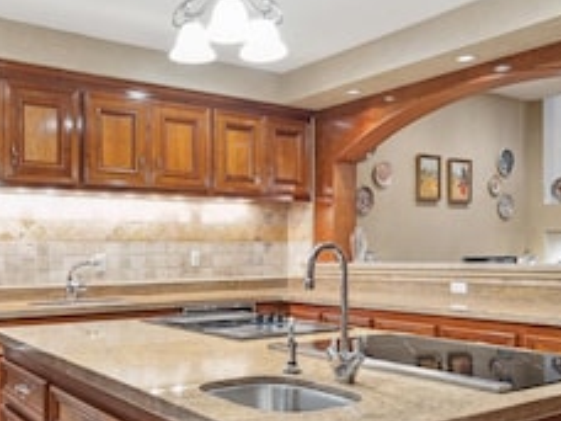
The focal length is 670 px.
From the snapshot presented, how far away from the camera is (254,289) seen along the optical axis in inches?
212

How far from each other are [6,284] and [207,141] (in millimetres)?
1769

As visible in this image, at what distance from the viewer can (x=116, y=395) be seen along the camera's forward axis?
4.79 feet

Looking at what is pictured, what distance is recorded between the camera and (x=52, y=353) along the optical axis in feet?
6.03

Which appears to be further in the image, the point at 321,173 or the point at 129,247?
the point at 321,173

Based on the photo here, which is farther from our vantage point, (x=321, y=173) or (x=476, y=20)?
(x=321, y=173)

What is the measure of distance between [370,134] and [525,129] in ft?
11.7

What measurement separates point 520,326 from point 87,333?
7.17ft

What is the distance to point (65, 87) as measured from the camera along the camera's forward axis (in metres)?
4.18

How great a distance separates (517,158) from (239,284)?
4.15 meters

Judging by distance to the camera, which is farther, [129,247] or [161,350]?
[129,247]

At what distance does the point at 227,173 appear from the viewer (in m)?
5.02

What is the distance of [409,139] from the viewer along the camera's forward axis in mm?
7024

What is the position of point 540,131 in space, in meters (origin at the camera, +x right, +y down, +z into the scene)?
(2.84, -0.83, 8.19)

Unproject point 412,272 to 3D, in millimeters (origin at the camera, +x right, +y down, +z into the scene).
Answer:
(886, 460, 4861)

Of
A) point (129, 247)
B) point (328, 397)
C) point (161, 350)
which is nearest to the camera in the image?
point (328, 397)

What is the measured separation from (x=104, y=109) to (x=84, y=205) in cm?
68

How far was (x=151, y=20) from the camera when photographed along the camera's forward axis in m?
4.22

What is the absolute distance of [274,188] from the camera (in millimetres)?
5327

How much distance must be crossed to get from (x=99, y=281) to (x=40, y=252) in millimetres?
483

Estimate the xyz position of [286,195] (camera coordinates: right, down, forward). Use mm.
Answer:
(7, -93, 5419)

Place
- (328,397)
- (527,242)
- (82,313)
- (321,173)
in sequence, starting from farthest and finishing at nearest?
(527,242)
(321,173)
(82,313)
(328,397)

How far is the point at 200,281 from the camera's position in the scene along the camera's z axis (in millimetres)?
5147
